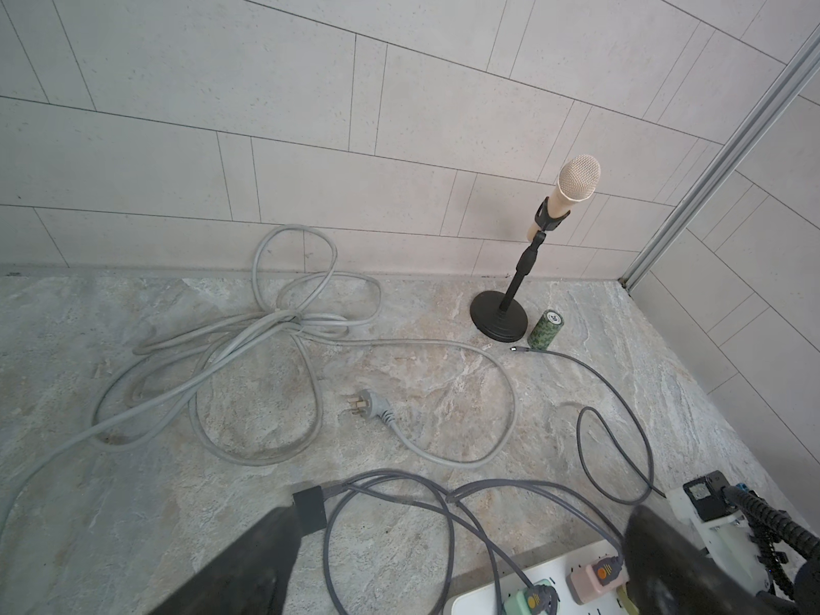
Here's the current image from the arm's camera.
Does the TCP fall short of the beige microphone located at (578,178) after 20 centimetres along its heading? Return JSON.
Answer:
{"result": true}
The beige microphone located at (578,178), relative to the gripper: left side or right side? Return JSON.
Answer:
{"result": "right"}
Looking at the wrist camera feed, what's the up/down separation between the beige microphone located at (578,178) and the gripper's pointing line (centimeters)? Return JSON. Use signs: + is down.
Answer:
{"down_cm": -4.8}
